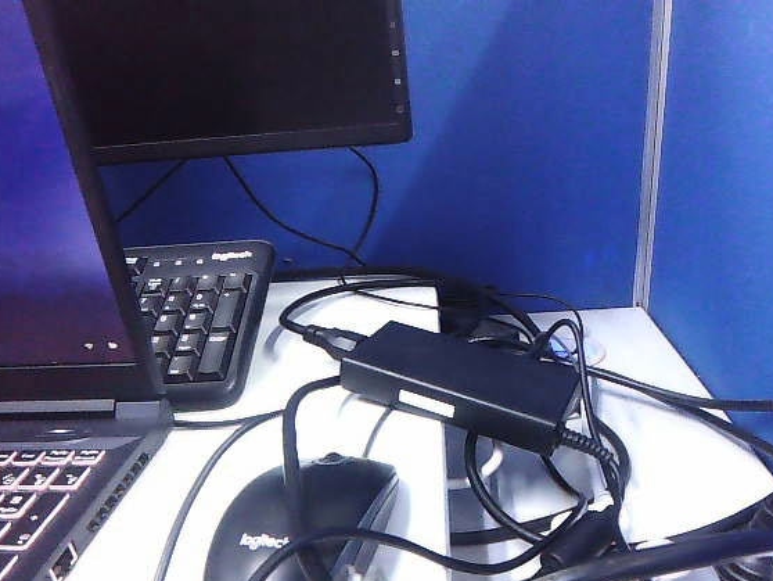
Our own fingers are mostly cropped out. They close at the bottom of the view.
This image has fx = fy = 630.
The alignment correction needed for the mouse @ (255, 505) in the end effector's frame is 2.2 inches to the left and 4.1 inches down.
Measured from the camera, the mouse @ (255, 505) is 9.7 inches away.
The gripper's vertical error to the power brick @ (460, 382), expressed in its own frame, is 5.0 inches down.
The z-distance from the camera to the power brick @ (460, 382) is 13.8 inches.
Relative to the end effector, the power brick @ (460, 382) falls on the right.
